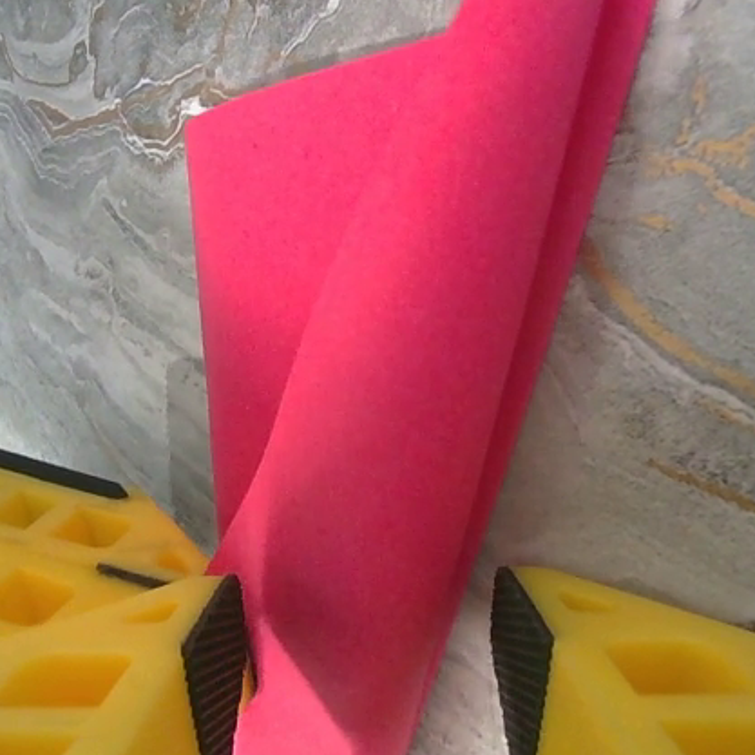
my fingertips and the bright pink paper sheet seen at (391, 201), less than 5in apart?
Yes.

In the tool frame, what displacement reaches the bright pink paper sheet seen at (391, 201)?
0.1in right; 2.1in up; 0.2in forward.

